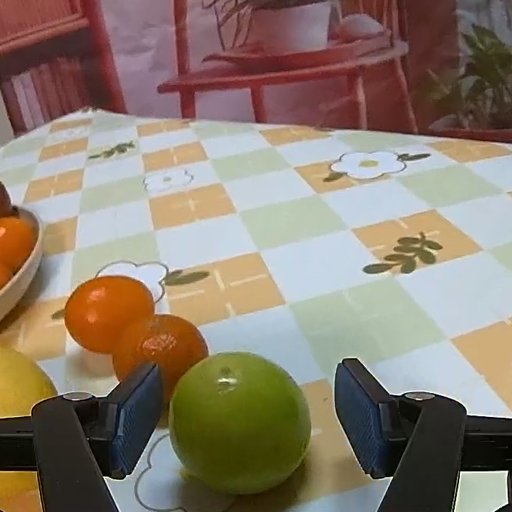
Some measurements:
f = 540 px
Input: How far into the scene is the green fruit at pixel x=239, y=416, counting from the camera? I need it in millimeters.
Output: 147 millimeters, roughly.
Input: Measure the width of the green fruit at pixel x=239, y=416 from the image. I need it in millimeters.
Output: roughly 43 millimeters
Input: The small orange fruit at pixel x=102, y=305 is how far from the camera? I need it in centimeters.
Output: Somewhere near 23 centimeters.
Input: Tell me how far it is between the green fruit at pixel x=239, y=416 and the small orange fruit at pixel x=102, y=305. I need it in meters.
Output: roughly 0.11 meters
